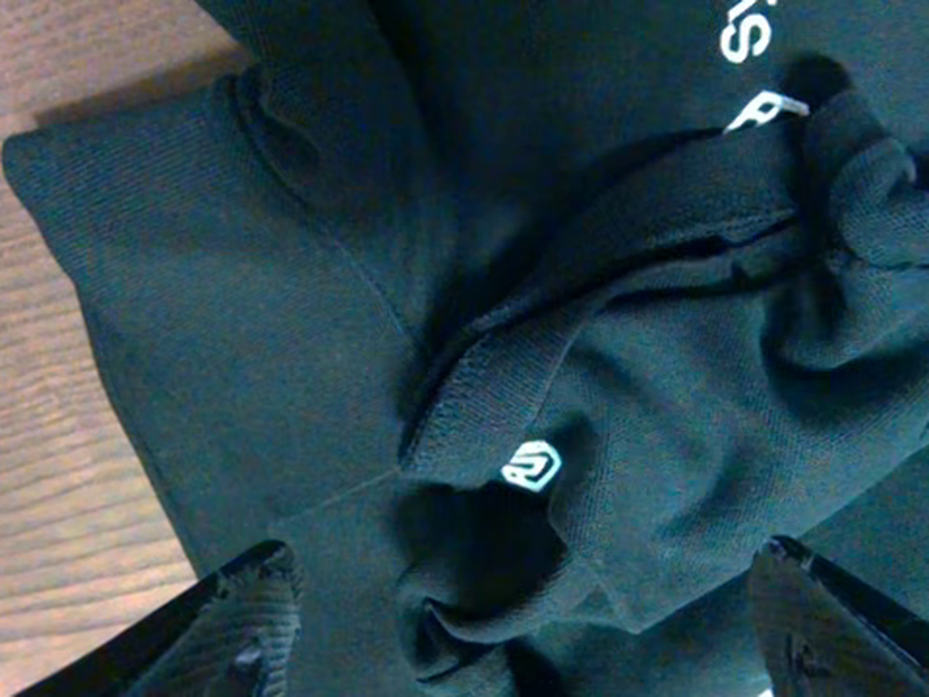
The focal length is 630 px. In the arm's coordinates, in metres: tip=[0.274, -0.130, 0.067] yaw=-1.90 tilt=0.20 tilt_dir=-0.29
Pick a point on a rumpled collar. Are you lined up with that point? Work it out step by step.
Rumpled collar: pixel (540, 378)
Where the gripper would land: (523, 449)
Gap right in the picture ≈ 0.003 m
Gap up in the picture ≈ 0.018 m
Picture right, in the arm's axes = (cos(yaw), sin(yaw)) = (cos(-1.90), sin(-1.90)) = (-0.323, -0.946)
Picture up, in the arm's axes = (-sin(yaw), cos(yaw)) = (0.946, -0.323)
Move = gap right × picture right + gap up × picture up = 0.003 × (-0.323, -0.946) + 0.018 × (0.946, -0.323) = (0.016, -0.009) m
New position = tip + move = (0.274, -0.130) + (0.016, -0.009) = (0.290, -0.139) m
Length of the move = √(0.016² + (-0.009)²) = 0.018 m
Lined up (within 0.02 m)? 0.018 < 0.02, so yes
